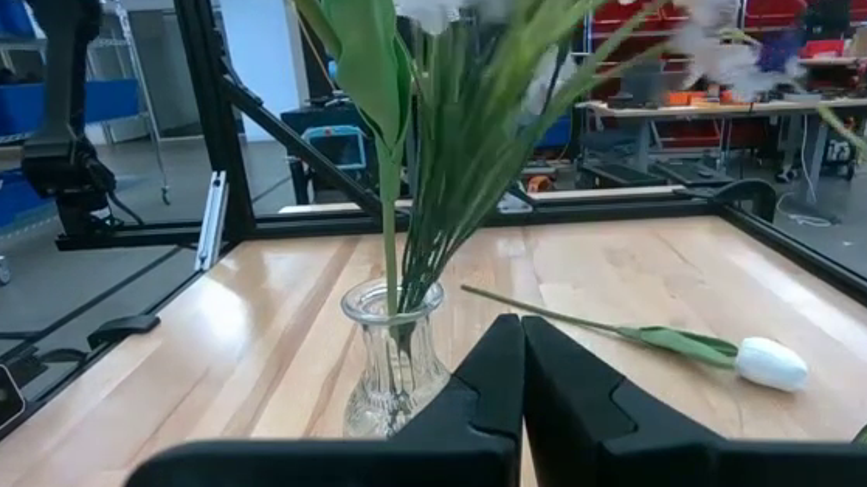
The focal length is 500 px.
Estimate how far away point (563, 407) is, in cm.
7.1
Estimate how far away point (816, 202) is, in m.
3.304
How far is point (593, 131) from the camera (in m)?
3.488
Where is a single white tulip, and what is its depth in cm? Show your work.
Location: (770, 363)
Edge pixels: (765, 384), (779, 343)
Apparent span = √((779 − 765)² + (384 − 343)²) = 43 px
True span ≈ 3.2 cm
Depth = focal length × true span ÷ apparent span = 500 × 3.2 ÷ 43 = 37.2 cm
